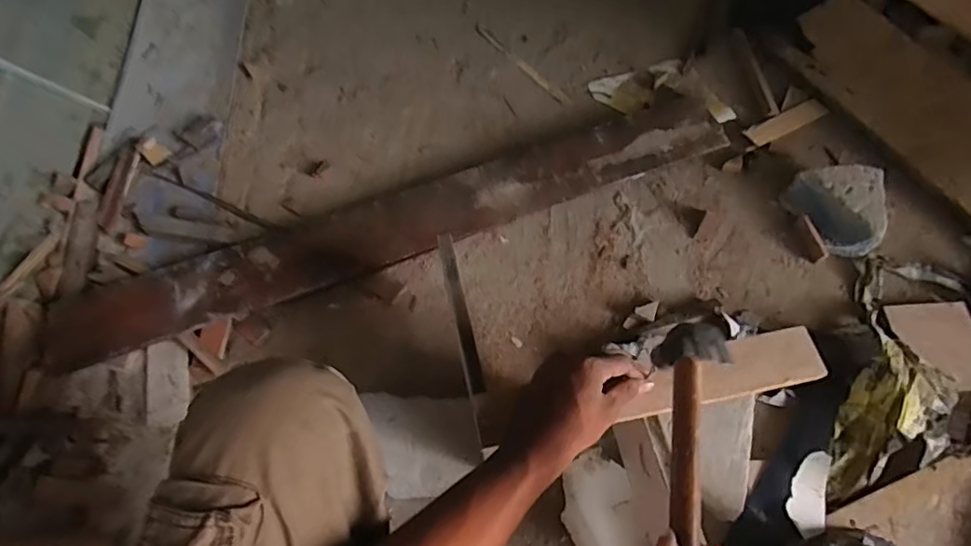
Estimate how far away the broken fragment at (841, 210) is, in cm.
83.3
